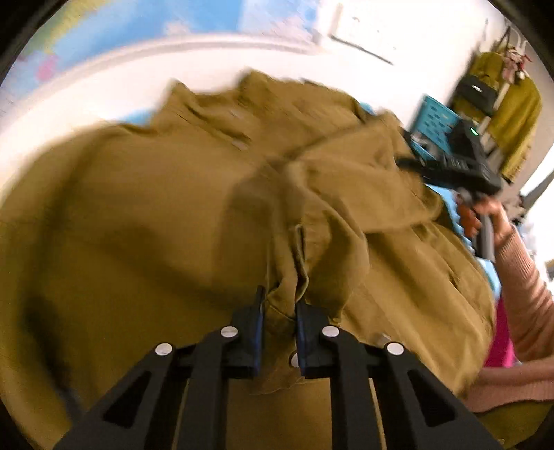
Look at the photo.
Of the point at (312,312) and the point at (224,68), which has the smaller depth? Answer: the point at (312,312)
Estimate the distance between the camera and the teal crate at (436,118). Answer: approximately 521 mm
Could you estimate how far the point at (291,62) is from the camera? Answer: approximately 269 mm
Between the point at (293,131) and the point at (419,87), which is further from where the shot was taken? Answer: the point at (419,87)
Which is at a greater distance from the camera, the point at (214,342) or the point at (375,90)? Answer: the point at (375,90)
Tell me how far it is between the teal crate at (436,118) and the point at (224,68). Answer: approximately 744 mm
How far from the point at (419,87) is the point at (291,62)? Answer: approximately 532 mm
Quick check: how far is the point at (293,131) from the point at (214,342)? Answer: approximately 261 mm
